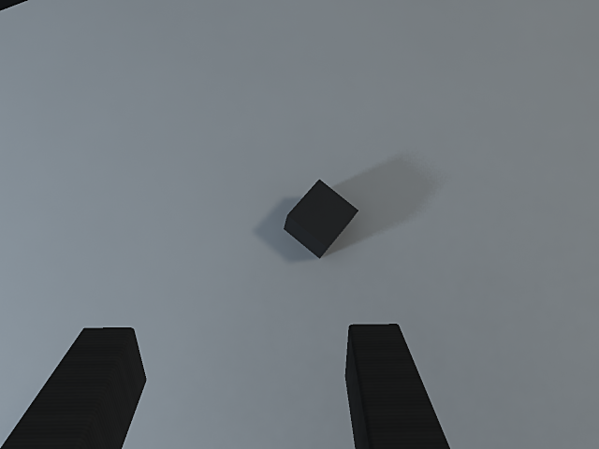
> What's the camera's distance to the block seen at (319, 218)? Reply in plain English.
From the lens, the block seen at (319, 218) is about 22.4 centimetres away.
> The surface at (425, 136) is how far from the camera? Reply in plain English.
In this image, the depth of the surface at (425, 136) is roughly 27.5 centimetres.
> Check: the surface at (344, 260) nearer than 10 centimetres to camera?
No
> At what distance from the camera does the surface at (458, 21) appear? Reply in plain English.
The surface at (458, 21) appears at a camera distance of 30.4 centimetres.
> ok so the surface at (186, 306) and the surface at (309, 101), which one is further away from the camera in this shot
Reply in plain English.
Comparing how far the surface at (186, 306) and the surface at (309, 101) are from the camera, the farther is the surface at (309, 101).
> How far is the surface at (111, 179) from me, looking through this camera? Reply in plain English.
From where the picture was taken, the surface at (111, 179) is about 24.6 centimetres away.
